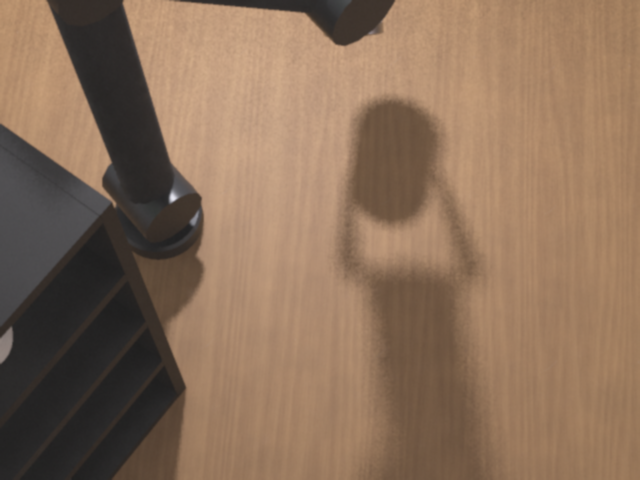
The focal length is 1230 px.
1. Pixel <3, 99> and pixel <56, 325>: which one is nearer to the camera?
Pixel <56, 325>
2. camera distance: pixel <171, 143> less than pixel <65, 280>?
No
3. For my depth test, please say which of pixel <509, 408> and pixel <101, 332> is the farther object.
Pixel <509, 408>
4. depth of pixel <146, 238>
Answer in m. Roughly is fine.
1.6 m
